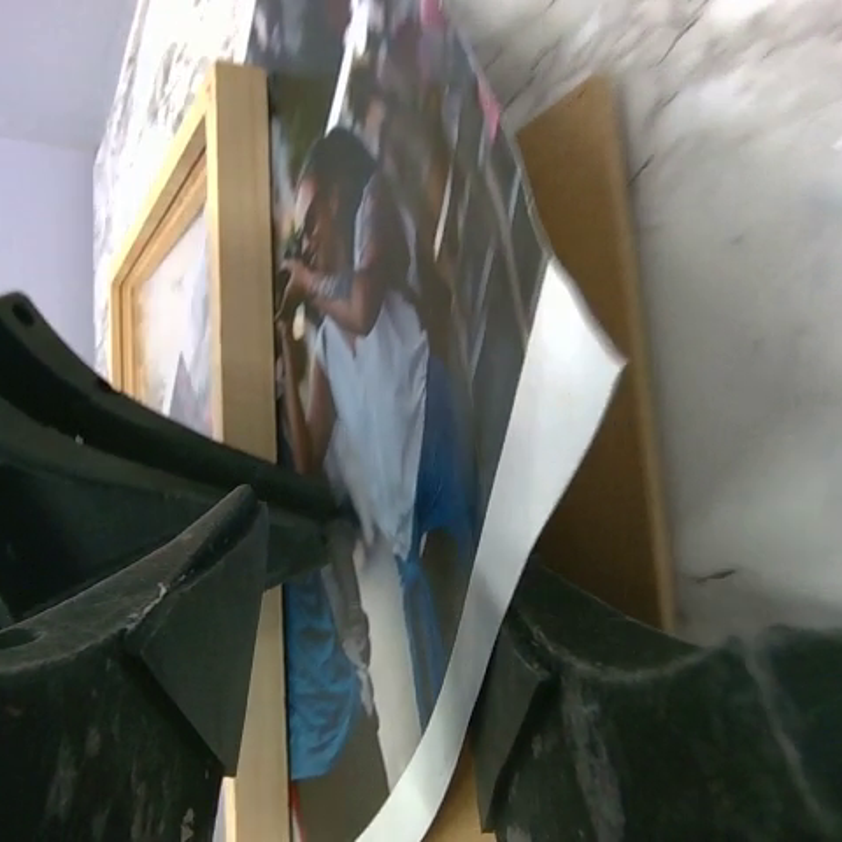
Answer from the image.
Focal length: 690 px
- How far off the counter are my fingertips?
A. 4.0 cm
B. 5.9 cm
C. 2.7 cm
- C.
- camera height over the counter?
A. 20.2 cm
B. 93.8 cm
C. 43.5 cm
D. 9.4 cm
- D.
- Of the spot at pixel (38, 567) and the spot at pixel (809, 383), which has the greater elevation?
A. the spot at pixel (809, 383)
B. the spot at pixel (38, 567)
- B.
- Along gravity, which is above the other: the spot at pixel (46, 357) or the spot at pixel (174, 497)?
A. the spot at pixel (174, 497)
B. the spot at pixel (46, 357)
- B.
